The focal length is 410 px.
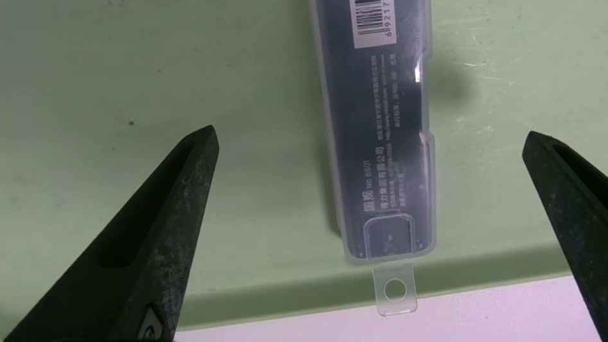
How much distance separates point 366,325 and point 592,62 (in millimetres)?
144

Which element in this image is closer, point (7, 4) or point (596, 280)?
point (596, 280)

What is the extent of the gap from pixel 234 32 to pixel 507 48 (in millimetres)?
93

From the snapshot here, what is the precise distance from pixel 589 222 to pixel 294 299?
0.400 feet

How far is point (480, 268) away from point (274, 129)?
0.107m

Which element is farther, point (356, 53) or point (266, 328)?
point (266, 328)

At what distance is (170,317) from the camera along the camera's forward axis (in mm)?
90

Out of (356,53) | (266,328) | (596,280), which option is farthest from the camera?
(266,328)

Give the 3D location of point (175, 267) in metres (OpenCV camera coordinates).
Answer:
(-0.028, 0.021, 0.093)

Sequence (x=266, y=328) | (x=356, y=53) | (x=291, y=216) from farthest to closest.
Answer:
(x=266, y=328), (x=291, y=216), (x=356, y=53)

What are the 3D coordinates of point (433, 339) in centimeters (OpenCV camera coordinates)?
(6.3, 8.1, 19.6)

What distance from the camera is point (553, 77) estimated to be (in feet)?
0.460

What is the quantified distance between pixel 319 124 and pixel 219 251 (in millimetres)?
67

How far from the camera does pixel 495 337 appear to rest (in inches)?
7.72

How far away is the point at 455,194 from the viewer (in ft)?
0.526

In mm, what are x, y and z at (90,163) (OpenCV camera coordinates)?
(-77, -3, 154)

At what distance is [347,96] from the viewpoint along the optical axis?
0.424 feet

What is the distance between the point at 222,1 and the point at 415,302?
0.131 m

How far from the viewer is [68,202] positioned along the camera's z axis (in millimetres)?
161

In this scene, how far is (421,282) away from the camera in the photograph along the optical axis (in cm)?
17.4

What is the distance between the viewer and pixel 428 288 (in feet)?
0.571

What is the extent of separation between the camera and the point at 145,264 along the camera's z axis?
0.256 feet
